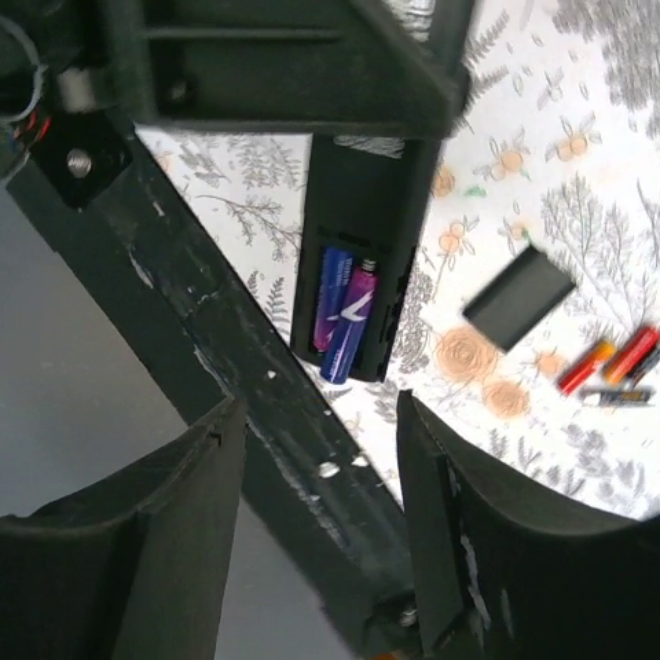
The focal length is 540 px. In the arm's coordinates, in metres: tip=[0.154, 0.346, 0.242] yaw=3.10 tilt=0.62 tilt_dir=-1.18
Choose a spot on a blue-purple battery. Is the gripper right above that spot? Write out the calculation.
Blue-purple battery: at (363, 281)
Where the gripper would land: (363, 347)
Offset right in the image ≈ 0.002 m
Offset up in the image ≈ 0.026 m
Image right, in the arm's axes = (cos(yaw), sin(yaw)) = (cos(3.10), sin(3.10)) = (-0.999, 0.042)
Image up, in the arm's axes = (-sin(yaw), cos(yaw)) = (-0.042, -0.999)
Move = offset right × image right + offset up × image up = 0.002 × (-0.999, 0.042) + 0.026 × (-0.042, -0.999) = (-0.003, -0.026) m
New position = tip + move = (0.154, 0.346) + (-0.003, -0.026) = (0.151, 0.320) m
Distance to move = √((-0.003)² + (-0.026)²) = 0.026 m
Lined up (within 0.02 m)? 0.026 ≥ 0.02, so no
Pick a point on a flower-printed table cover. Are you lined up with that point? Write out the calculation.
Flower-printed table cover: at (602, 145)
Where the gripper would land: (363, 347)
Offset right in the image ≈ 0.096 m
Offset up in the image ≈ 0.072 m
Image right, in the arm's axes = (cos(yaw), sin(yaw)) = (cos(3.10), sin(3.10)) = (-0.999, 0.042)
Image up, in the arm's axes = (-sin(yaw), cos(yaw)) = (-0.042, -0.999)
Move = offset right × image right + offset up × image up = 0.096 × (-0.999, 0.042) + 0.072 × (-0.042, -0.999) = (-0.099, -0.068) m
New position = tip + move = (0.154, 0.346) + (-0.099, -0.068) = (0.055, 0.278) m
Distance to move = √((-0.099)² + (-0.068)²) = 0.120 m
Lined up (within 0.02 m)? 0.120 ≥ 0.02, so no
